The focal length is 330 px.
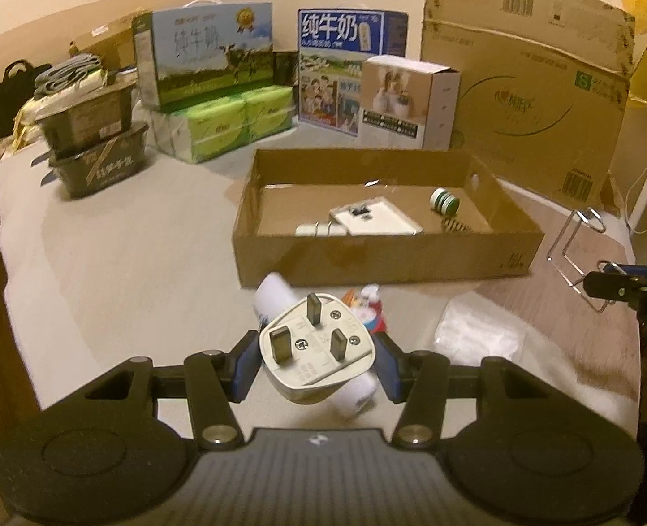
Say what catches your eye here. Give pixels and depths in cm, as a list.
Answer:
- white three-pin plug (316, 347): 14.2 cm
- shallow cardboard tray (372, 260): 31.8 cm
- green-capped bottle (445, 202): 43.0 cm

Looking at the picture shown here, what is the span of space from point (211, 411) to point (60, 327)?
33.4 centimetres

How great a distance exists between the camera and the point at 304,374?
5.19 inches

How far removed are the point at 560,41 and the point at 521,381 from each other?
22.90 inches

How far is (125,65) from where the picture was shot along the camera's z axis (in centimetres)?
98.5

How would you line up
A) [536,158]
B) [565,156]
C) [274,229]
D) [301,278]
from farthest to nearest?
[536,158], [565,156], [274,229], [301,278]

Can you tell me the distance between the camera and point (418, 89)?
1.490ft

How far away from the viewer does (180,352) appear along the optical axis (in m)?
0.271

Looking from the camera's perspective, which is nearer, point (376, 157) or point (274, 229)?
point (274, 229)

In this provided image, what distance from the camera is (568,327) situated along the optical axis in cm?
29.7

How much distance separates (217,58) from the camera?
1.756ft

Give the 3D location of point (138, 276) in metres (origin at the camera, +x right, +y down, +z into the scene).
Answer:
(-0.211, 0.016, 0.340)

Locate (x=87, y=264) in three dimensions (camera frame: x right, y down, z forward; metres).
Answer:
(-0.302, 0.003, 0.351)

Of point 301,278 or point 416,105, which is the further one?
point 416,105

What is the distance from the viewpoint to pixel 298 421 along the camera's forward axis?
9.12 inches

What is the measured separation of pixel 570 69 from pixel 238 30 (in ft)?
2.022

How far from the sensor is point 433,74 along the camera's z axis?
1.405 ft

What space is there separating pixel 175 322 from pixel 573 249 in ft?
1.766
